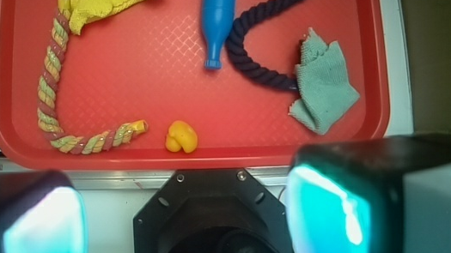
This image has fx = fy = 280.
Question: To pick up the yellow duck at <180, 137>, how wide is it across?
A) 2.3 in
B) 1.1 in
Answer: B

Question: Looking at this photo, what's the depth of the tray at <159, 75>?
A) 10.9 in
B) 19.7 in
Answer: A

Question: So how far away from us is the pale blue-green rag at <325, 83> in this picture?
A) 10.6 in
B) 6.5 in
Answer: A

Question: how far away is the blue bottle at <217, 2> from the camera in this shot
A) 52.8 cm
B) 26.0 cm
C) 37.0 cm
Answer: B

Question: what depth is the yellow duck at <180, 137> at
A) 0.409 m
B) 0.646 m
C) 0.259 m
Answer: C

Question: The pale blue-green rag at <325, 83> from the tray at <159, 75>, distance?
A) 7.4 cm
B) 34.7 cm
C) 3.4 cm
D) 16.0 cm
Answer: D

